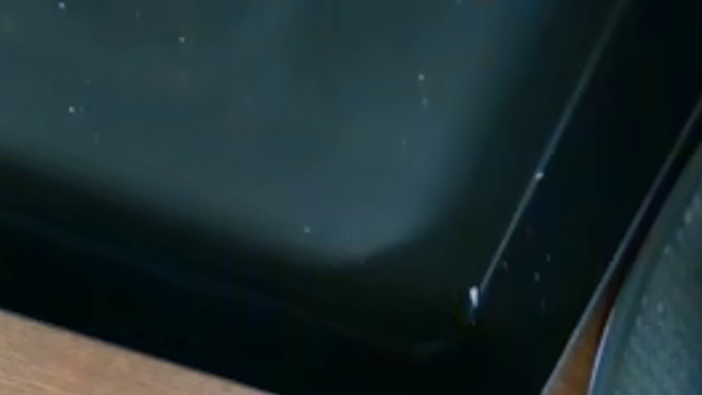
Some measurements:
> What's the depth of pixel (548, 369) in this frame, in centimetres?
Depth: 22.9 centimetres.
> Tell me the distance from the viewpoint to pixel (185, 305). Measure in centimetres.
24.8 centimetres from the camera.
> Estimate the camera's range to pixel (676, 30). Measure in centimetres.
Pixel (676, 30) sits about 23.1 centimetres away.
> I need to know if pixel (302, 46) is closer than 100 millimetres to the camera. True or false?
false
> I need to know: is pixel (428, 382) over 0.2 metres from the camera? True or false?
true
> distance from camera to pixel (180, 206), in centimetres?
Close to 24.3 centimetres.
